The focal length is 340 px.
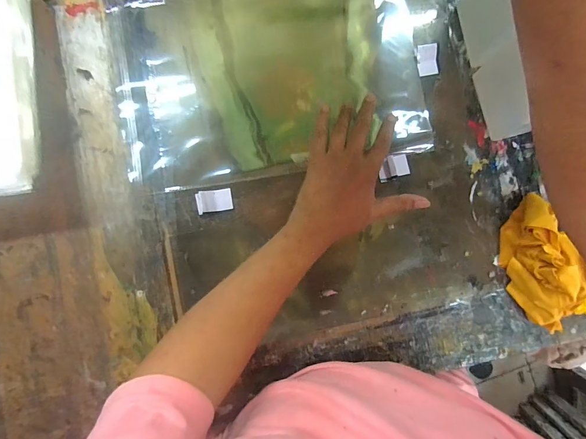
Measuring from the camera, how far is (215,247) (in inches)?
16.79

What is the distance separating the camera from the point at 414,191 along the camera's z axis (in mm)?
427

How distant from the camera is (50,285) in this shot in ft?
1.397

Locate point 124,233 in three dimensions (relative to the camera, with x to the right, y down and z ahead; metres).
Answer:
(-0.201, 0.017, 0.427)

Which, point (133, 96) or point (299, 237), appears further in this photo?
point (133, 96)

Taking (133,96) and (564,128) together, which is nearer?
(564,128)

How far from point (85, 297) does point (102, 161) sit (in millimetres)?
165

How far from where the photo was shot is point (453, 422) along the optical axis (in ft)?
0.799

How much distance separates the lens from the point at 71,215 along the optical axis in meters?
0.431

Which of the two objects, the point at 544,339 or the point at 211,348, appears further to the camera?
the point at 544,339

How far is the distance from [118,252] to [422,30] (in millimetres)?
478

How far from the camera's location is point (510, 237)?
40.7cm

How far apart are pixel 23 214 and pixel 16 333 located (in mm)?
139

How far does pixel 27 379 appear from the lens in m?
0.421

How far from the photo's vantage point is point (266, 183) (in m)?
0.427

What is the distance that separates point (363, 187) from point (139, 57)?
1.073ft

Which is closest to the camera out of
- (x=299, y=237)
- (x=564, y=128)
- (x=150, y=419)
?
(x=564, y=128)

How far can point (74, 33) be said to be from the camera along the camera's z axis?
0.445 m

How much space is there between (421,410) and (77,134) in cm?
48.0

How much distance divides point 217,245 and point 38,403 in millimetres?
270

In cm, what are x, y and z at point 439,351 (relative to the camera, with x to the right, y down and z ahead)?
(18.7, 16.8, 41.2)

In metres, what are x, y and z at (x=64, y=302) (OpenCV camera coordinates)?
(-0.268, 0.098, 0.426)

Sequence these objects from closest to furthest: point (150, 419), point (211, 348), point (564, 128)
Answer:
1. point (564, 128)
2. point (150, 419)
3. point (211, 348)
